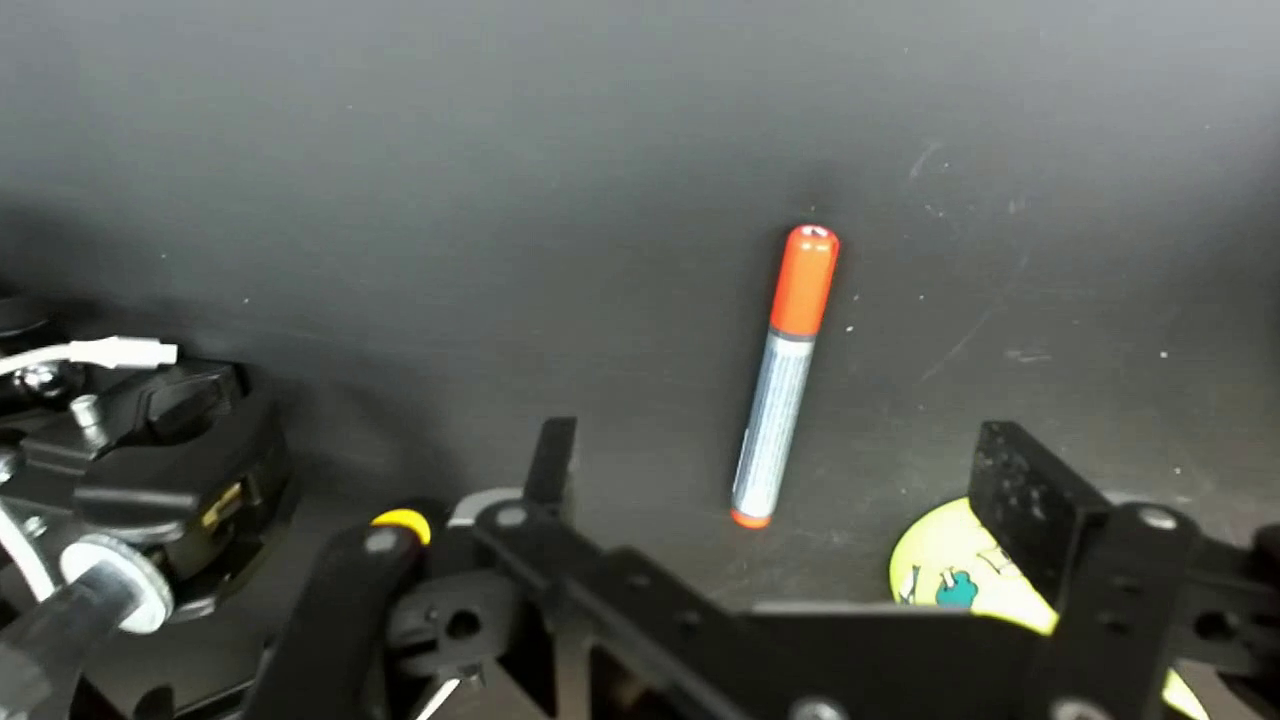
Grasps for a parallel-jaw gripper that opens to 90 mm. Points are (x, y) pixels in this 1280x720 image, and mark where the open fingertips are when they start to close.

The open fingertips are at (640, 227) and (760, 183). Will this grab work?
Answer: No

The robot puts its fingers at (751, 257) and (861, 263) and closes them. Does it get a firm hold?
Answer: No

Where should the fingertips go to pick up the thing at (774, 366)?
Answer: [[728, 379], [827, 390]]

